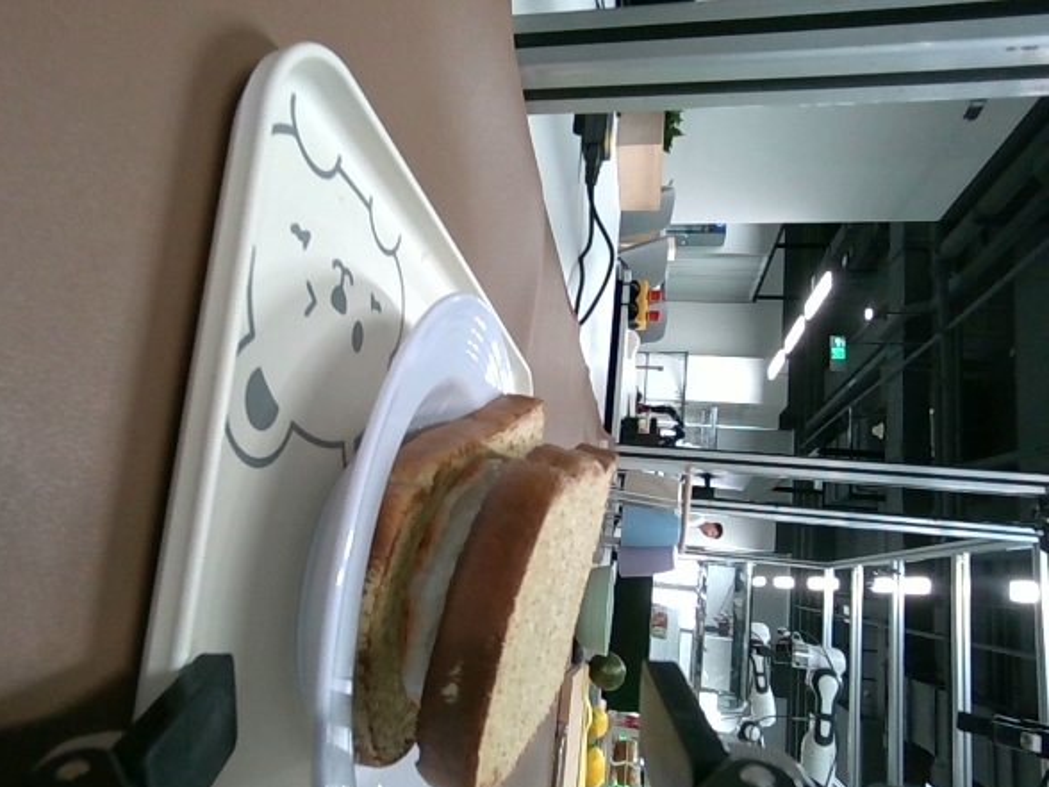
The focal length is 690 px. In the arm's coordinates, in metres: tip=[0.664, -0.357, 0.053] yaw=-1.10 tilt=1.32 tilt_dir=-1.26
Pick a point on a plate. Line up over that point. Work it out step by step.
Plate: at (355, 588)
Where the gripper would land: (355, 685)
Offset right in the picture ≈ 0.000 m
Offset up in the picture ≈ 0.026 m
Picture right, in the arm's axes = (cos(yaw), sin(yaw)) = (cos(-1.10), sin(-1.10)) = (0.454, -0.891)
Picture up, in the arm's axes = (-sin(yaw), cos(yaw)) = (0.891, 0.454)
Move = offset right × picture right + offset up × picture up = 0.000 × (0.454, -0.891) + 0.026 × (0.891, 0.454) = (0.023, 0.012) m
New position = tip + move = (0.664, -0.357) + (0.023, 0.012) = (0.687, -0.345) m
Distance to move = √(0.023² + 0.012²) = 0.026 m
Already lined up (within 0.02 m)? 0.026 ≥ 0.02, so no
